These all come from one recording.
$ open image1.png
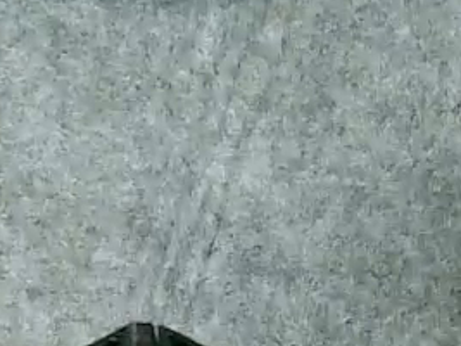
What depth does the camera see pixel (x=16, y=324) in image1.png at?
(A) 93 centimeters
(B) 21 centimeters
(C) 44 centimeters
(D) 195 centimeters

B

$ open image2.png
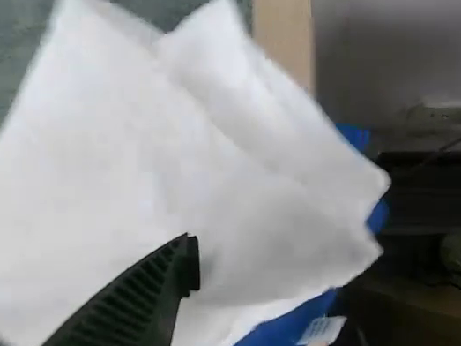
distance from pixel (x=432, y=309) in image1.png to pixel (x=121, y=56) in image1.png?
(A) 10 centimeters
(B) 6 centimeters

A

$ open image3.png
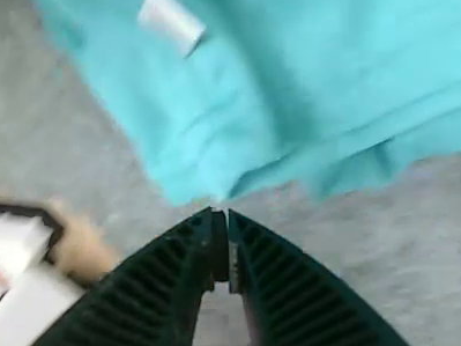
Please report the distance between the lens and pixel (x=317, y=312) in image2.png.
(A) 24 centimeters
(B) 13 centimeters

A

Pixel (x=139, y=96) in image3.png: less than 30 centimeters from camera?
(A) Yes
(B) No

A

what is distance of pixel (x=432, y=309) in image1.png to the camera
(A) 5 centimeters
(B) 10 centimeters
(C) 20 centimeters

C

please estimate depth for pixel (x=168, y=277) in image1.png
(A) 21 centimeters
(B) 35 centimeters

A

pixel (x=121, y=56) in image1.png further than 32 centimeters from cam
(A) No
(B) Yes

A

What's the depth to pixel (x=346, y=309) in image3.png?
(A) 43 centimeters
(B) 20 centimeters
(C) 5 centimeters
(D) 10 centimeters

D

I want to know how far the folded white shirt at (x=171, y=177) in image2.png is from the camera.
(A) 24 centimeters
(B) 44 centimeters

A

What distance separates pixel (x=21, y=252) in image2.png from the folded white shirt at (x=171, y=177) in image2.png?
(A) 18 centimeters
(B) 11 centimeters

B

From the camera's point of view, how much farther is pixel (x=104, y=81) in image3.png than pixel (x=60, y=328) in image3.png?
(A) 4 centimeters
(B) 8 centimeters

B

